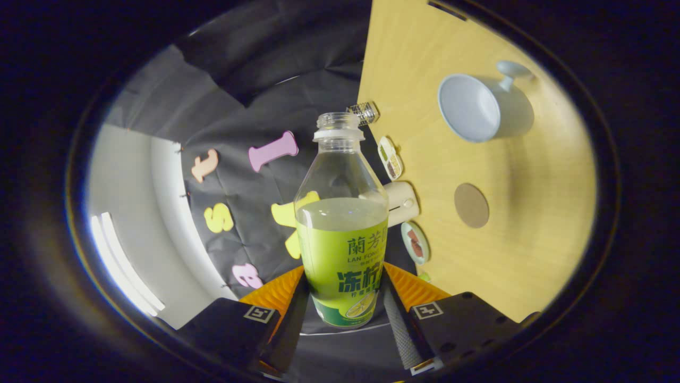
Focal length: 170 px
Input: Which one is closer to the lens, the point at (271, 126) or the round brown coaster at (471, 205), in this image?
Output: The round brown coaster at (471, 205) is nearer.
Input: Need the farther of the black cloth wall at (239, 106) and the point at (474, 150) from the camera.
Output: The black cloth wall at (239, 106) lies farther out.
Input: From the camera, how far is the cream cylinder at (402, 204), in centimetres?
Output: It's roughly 48.8 cm from the lens.
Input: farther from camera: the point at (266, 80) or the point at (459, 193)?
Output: It's the point at (266, 80).
